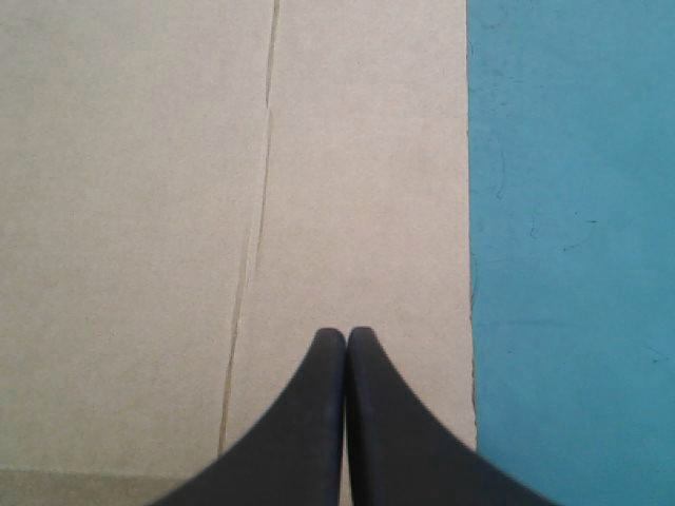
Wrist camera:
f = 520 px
Query: how far away is the board @ [159, 190] from the camera in this shot
Result: 0.252 metres
Query: Tell me how far into the scene the point at [510, 45] sits, measured from the camera.
Result: 0.272 metres
Query: Find the depth of the point at [312, 46].
Result: 0.276 metres
Query: How far does the camera sit from the point at [73, 104]?
Result: 0.268 metres
